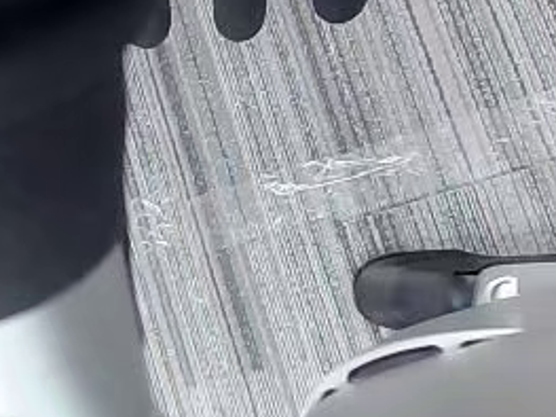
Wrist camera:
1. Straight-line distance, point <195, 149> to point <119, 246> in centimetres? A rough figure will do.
I'd say 56 cm.
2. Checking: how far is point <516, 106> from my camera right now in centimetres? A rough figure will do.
The camera is 58 cm from point <516, 106>.
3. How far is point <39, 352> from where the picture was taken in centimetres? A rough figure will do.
That's 6 cm.
